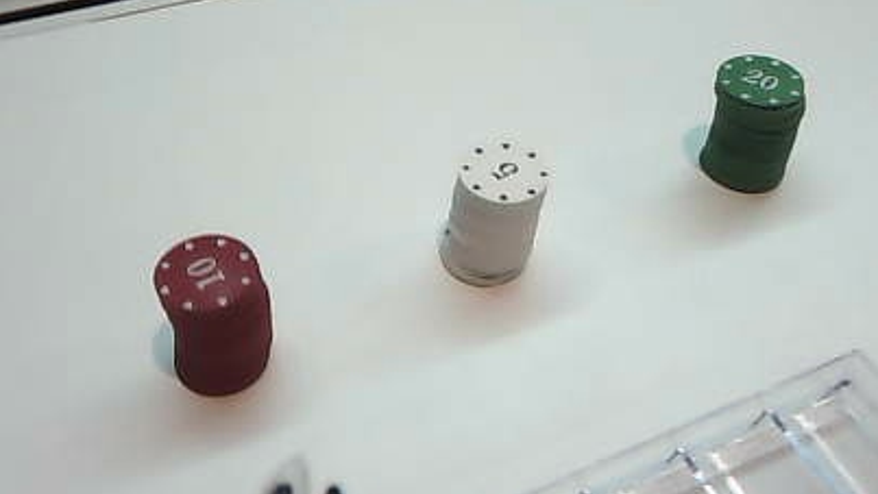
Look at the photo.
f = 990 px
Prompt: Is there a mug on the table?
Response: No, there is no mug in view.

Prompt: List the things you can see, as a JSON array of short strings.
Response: ["stack of red chips", "stack of white chips", "stack of green chips", "clear plastic tray", "white table surface"]

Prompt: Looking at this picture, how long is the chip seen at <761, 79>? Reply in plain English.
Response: The physical length of the chip seen at <761, 79> comes to roughly 6.4 centimetres.

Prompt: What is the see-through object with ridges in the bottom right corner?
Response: It looks like a clear plastic tray with divided slots.

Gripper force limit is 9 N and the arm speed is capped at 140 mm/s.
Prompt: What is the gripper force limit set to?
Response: 9 N

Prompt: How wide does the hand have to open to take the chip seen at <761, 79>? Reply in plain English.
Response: Edge to edge, the chip seen at <761, 79> spans 3.8 centimetres.

